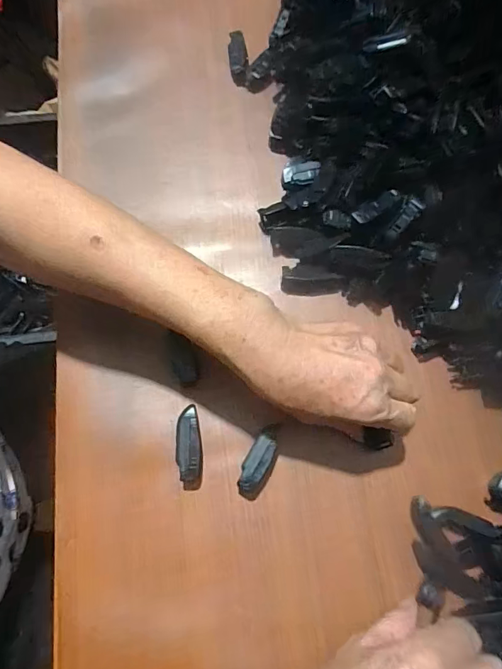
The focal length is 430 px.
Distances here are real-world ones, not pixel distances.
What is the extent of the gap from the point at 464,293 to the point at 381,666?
0.27 m

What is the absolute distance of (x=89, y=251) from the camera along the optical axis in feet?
0.86

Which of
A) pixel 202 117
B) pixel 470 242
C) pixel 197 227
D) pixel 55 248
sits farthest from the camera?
pixel 202 117

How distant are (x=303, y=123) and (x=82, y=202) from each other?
221 millimetres

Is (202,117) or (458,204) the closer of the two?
(458,204)

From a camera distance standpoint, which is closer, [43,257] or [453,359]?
[43,257]

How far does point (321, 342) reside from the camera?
11.12 inches

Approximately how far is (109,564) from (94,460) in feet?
0.25

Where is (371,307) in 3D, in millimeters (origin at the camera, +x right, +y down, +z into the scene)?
(105, -24, 379)

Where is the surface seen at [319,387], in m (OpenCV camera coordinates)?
(0.043, 0.033, 0.272)

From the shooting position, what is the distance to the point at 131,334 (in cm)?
36.6

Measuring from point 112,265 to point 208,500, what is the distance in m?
0.19

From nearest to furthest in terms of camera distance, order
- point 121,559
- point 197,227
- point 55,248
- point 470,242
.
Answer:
point 55,248 → point 121,559 → point 470,242 → point 197,227

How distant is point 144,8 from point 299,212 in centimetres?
31.5

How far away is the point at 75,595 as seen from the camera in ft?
1.03

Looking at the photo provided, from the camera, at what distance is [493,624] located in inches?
11.65

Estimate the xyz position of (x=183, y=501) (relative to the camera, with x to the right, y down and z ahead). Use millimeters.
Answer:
(-51, 127, 329)

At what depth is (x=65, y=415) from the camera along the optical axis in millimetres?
347

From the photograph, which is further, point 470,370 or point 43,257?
point 470,370

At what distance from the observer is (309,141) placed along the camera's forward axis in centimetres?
38.9

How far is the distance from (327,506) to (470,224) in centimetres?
25.0

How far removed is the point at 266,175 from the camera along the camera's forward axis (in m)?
0.41

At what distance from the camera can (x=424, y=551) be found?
0.32m
